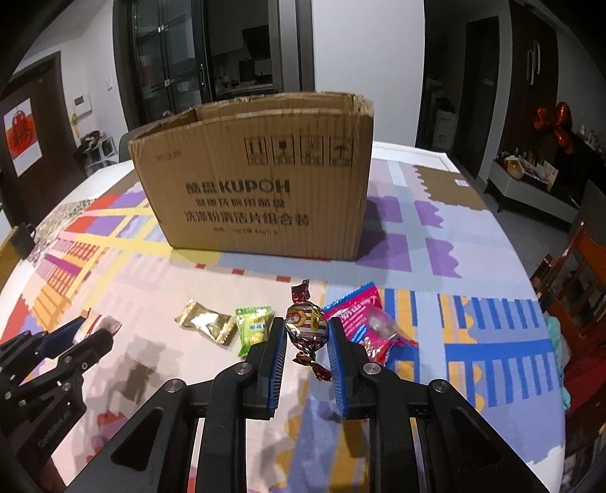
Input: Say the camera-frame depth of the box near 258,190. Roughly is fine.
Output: It's 7 in away.
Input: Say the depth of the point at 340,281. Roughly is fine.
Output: It's 9 in away.
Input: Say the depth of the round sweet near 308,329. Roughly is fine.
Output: It's 4 in away.
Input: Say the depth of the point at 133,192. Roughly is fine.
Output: It's 17 in away.
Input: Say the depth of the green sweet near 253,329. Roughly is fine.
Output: It's 7 in away.
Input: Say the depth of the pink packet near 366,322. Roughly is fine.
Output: It's 7 in away.
